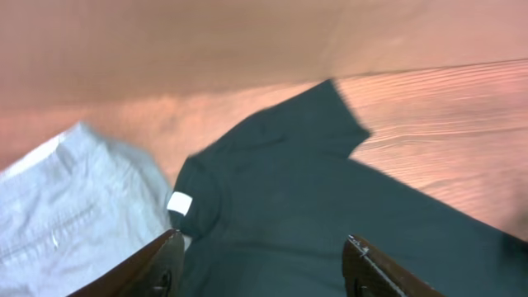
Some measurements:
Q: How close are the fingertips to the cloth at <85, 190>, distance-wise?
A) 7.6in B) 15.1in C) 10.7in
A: B) 15.1in
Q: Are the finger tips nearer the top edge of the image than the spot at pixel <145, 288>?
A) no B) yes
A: B) yes
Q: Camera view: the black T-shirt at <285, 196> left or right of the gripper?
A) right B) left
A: A) right
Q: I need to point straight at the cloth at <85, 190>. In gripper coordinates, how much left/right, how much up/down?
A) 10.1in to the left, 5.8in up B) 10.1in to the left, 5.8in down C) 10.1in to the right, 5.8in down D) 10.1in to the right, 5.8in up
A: B) 10.1in to the left, 5.8in down
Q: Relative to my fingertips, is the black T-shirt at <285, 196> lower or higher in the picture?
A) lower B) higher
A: B) higher
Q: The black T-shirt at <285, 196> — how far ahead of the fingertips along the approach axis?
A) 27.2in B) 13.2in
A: B) 13.2in
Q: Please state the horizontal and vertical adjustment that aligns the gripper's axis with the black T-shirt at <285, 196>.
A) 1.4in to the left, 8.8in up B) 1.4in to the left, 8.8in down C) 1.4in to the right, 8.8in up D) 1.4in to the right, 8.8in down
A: D) 1.4in to the right, 8.8in down
